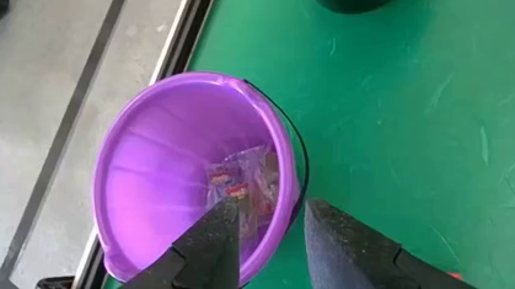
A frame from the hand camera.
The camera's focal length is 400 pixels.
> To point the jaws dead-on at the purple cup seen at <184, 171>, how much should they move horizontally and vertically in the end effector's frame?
Move 6.4 centimeters to the left and 10.8 centimeters down.
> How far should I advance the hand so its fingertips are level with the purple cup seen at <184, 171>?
Roughly 27.4 centimeters.
